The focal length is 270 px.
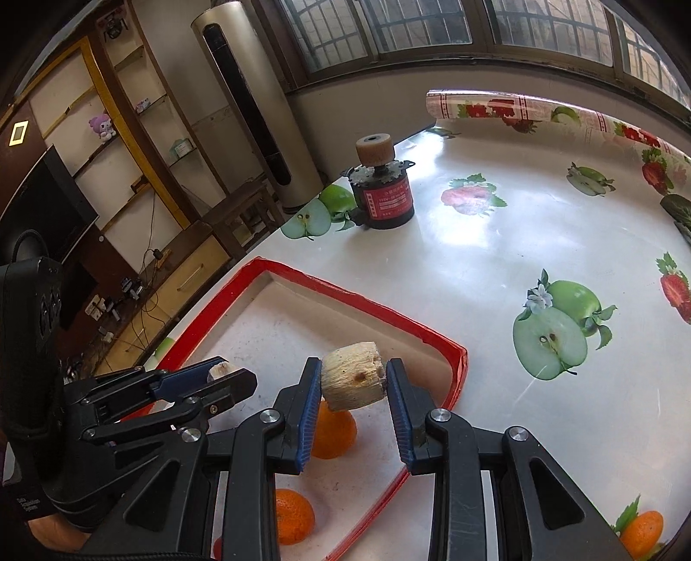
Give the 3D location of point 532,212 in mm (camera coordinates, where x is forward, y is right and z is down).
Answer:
(216, 184, -87)

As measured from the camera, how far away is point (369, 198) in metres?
0.24

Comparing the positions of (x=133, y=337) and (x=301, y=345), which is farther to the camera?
(x=133, y=337)

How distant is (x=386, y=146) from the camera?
0.20 meters

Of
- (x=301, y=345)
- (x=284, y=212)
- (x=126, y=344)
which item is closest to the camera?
(x=301, y=345)

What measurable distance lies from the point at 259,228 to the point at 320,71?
127.9 cm

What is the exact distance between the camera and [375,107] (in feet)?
4.05

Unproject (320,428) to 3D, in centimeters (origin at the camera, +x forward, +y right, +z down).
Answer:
(12.6, -1.7, 6.9)

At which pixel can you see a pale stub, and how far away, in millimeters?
(353, 380), 110 millimeters

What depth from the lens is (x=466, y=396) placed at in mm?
142

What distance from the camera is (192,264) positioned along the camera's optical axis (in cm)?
143.0

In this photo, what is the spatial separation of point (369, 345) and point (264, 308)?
143 mm

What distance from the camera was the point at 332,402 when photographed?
115mm

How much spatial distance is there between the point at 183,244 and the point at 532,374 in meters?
1.89

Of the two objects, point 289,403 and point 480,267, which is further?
point 480,267

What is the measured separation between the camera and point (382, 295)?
21.0 centimetres

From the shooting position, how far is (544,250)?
18.5 cm

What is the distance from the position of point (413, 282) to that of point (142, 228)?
6.565ft
